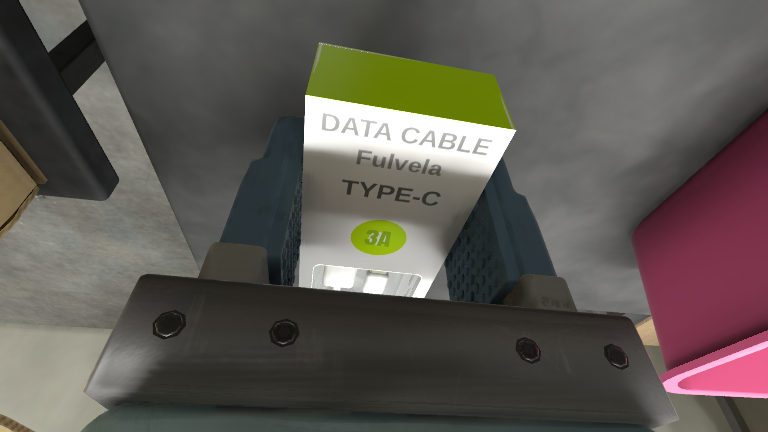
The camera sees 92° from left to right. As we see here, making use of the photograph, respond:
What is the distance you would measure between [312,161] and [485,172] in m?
0.047

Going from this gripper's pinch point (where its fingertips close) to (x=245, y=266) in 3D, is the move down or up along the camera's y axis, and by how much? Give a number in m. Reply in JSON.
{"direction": "down", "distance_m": 0.025}

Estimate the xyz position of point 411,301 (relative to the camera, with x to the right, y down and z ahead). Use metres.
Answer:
(0.005, 0.016, 0.069)

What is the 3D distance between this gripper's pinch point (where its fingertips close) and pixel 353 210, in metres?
0.024

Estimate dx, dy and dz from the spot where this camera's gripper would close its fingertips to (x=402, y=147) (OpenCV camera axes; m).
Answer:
(0.005, -0.003, -0.037)

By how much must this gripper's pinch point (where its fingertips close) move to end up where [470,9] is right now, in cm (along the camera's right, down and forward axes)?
(3.9, -7.7, 3.3)

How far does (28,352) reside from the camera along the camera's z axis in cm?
214.5

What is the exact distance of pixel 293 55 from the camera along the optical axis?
0.181 metres

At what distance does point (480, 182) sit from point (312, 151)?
4.7 cm

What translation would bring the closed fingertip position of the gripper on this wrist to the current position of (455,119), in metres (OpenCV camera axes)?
(0.017, -0.008, -0.042)

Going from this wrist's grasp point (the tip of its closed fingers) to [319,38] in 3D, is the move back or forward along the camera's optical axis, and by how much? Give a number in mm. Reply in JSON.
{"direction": "forward", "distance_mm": 44}

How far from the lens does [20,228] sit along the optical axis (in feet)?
4.894

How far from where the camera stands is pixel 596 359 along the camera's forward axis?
0.068 meters

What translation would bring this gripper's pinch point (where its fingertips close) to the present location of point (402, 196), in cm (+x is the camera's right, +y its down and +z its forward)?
(0.6, 0.9, -2.3)

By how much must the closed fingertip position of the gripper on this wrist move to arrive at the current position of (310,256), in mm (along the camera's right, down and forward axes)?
(-26, 29, -1)

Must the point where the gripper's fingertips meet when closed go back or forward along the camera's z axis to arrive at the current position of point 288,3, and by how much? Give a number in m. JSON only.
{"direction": "forward", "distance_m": 0.032}

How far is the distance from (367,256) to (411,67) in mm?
63

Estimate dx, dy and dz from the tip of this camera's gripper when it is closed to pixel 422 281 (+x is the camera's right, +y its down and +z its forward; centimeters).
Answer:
(1.5, 4.0, 1.2)

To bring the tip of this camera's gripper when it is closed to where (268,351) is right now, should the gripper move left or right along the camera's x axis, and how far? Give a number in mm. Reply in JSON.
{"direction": "left", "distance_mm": 18}

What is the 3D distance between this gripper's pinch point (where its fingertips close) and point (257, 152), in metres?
0.128
